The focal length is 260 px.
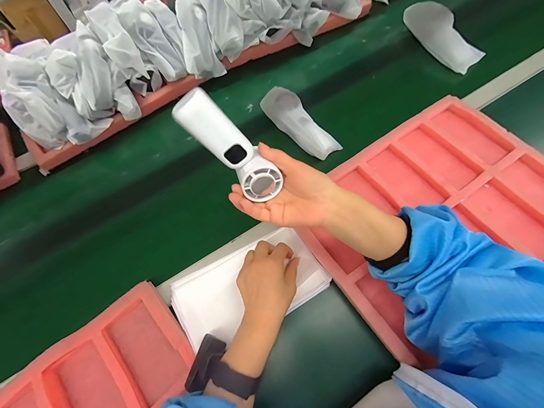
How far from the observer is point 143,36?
1.863 ft

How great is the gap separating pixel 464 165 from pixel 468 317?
33.8 cm

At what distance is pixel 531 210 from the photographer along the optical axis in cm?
45.4

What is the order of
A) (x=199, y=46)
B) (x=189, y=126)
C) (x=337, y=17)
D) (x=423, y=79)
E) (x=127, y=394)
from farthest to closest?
(x=423, y=79)
(x=337, y=17)
(x=199, y=46)
(x=127, y=394)
(x=189, y=126)

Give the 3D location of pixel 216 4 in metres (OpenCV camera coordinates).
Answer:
(-0.126, -0.445, 0.585)

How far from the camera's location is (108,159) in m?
0.630

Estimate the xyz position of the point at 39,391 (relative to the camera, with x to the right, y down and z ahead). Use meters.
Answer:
(-0.333, 0.268, 0.352)

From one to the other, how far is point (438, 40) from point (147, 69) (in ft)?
2.192

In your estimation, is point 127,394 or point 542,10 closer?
point 127,394

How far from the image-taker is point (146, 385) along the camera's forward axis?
37.3 cm

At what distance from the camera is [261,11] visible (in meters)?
0.588

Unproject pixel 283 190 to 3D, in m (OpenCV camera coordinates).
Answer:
(0.014, -0.017, 0.341)

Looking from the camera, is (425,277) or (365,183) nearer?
(425,277)

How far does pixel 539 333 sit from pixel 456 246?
11.0 cm

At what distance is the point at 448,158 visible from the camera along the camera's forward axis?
515 millimetres

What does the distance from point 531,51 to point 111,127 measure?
1.307m

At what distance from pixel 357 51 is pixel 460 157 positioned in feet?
1.606

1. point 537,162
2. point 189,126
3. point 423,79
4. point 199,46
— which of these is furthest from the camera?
point 423,79

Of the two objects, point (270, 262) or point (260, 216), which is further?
point (270, 262)

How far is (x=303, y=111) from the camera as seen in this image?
21.52 inches

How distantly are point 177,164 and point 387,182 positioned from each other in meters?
0.426

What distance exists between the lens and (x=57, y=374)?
38.1cm

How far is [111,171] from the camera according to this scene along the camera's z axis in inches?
25.20
